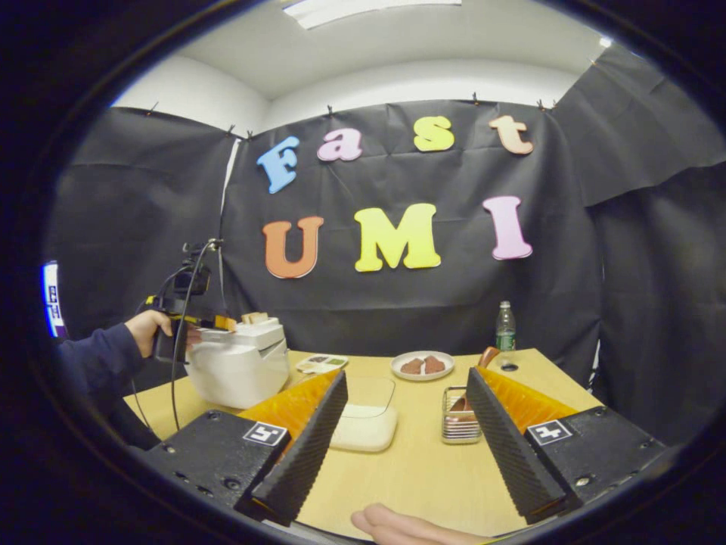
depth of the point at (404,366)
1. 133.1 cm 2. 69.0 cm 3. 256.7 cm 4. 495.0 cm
2
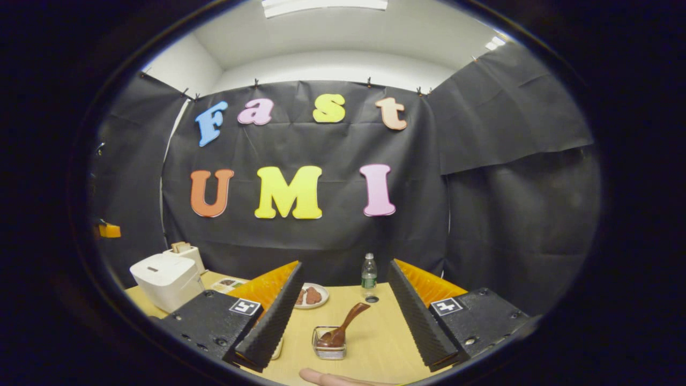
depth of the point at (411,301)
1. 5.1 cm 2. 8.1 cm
2
